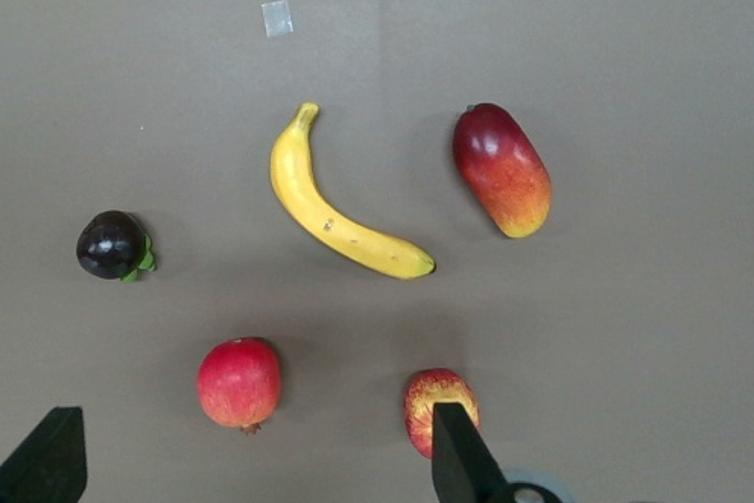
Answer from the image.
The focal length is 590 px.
Prompt: Relative to the mango, is the camera's pointing error a rightward one?
Response: No

Prompt: If the mango were in the middle of the frame, which direction, right or left, would the camera turn to put the dark fruit at column 113, row 246 there instead?
Response: Left

Prompt: Going sideways from the left border of the picture to the dark fruit at column 113, row 246, would the path cross the pomegranate's horizontal position?
Response: No

